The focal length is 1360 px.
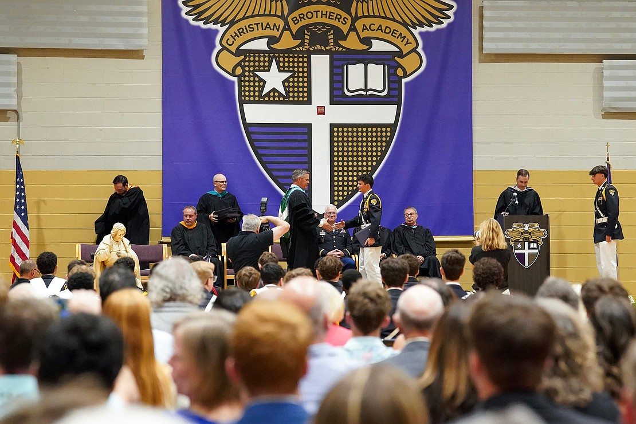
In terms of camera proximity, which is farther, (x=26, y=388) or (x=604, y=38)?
(x=604, y=38)

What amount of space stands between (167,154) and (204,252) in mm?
1894

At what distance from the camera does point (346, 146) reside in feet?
65.4

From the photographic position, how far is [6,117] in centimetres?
1925

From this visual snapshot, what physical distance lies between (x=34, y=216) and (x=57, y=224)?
0.35 meters

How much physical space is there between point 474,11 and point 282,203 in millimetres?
5195

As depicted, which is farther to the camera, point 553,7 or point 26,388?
point 553,7

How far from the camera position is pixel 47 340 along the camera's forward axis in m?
3.35

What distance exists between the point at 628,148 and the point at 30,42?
9.01m

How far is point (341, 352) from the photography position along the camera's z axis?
5.15m

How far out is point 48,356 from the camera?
10.8ft

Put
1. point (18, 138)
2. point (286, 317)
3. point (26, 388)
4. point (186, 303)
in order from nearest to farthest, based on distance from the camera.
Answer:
1. point (286, 317)
2. point (26, 388)
3. point (186, 303)
4. point (18, 138)

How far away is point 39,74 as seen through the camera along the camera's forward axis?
762 inches

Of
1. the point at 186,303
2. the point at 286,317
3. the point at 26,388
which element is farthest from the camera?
the point at 186,303

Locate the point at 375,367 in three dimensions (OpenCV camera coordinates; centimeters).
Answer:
(10, 26, 230)

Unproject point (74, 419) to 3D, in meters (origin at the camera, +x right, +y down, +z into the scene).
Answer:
(-0.28, 0.24, 1.56)

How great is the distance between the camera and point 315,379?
15.9ft

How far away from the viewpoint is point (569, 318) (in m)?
4.14

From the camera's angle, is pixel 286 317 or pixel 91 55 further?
pixel 91 55

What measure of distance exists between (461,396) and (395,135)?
1599 centimetres

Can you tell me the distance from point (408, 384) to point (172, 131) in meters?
17.4

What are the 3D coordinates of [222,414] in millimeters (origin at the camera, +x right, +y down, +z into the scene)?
(-260, 548, 3670)

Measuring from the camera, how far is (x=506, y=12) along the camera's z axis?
20.3 m
